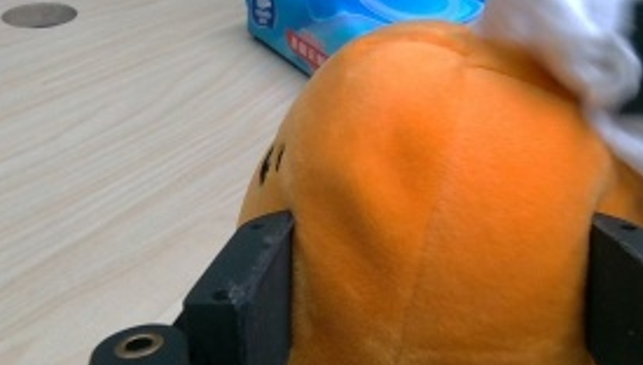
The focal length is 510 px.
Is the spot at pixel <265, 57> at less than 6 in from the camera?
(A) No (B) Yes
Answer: (A)
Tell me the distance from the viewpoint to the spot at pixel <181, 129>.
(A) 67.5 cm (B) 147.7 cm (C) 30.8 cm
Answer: (C)
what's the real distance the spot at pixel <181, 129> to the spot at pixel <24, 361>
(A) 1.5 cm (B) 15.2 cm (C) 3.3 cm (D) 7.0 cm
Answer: (B)
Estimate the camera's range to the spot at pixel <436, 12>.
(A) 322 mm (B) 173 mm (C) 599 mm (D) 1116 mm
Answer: (A)
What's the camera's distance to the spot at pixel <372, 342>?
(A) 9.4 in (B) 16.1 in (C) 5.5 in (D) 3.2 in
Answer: (D)
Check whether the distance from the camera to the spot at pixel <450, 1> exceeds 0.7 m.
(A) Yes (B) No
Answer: (B)
